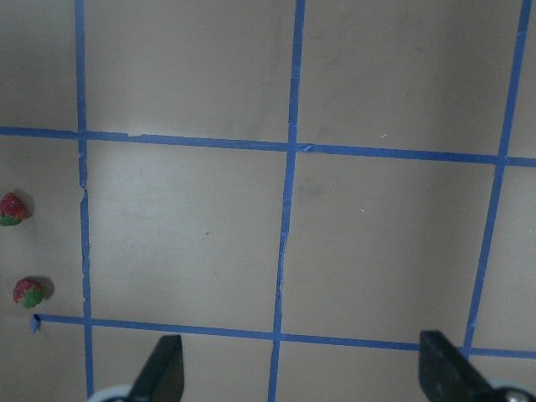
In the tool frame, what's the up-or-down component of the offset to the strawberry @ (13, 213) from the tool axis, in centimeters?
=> up: 1.4 cm
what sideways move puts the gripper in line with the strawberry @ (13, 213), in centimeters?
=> left: 31.3 cm
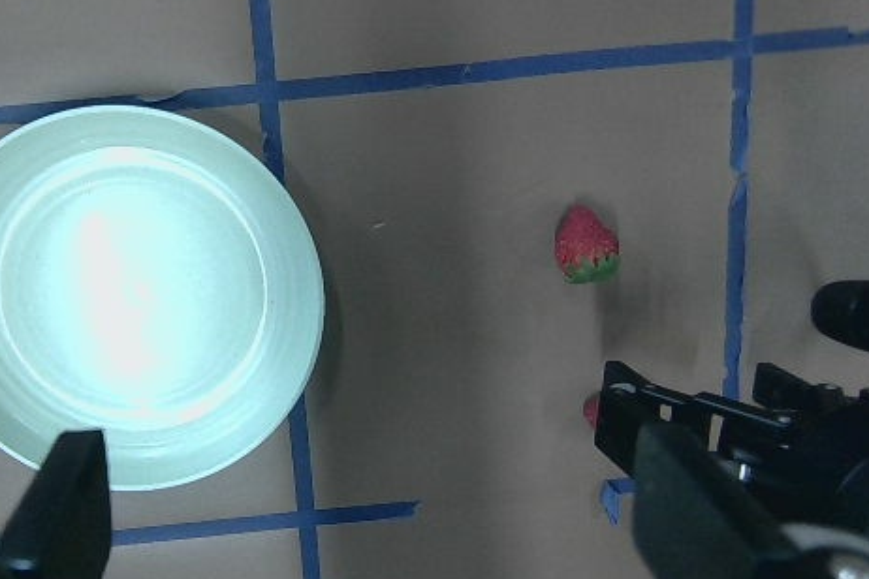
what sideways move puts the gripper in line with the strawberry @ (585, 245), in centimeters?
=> right: 12.2 cm
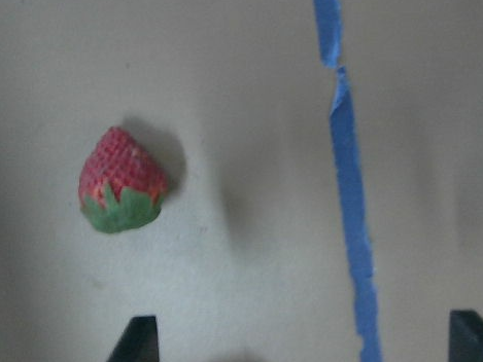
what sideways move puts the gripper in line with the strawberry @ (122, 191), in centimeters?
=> left: 6.2 cm
